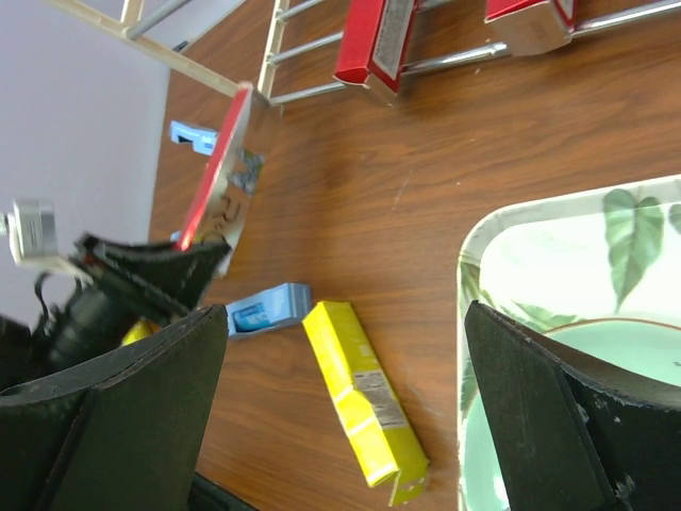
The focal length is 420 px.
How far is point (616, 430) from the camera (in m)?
0.066
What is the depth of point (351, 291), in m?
0.414
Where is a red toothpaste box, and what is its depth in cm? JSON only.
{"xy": [535, 27], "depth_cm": 26.2}
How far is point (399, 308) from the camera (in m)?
0.374
